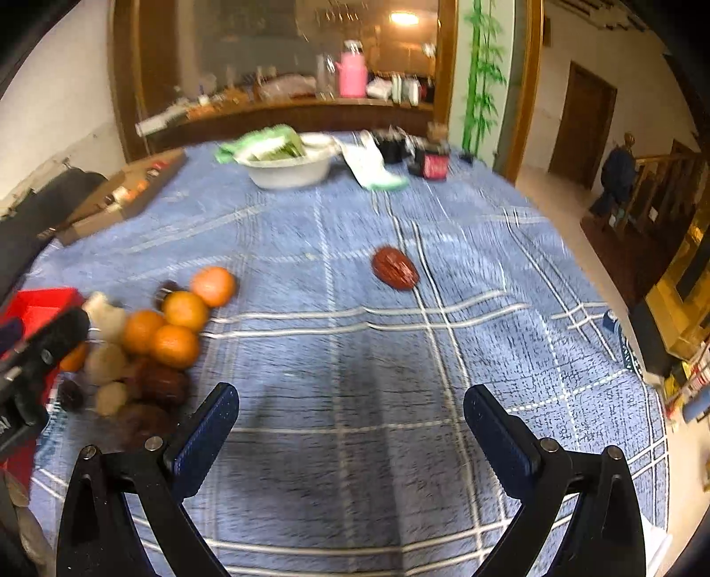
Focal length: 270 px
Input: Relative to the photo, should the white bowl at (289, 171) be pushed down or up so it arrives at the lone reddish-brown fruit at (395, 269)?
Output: down
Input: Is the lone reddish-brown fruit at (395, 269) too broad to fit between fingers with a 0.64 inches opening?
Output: yep
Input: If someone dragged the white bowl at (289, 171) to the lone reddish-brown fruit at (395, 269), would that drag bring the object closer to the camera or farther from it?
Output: closer
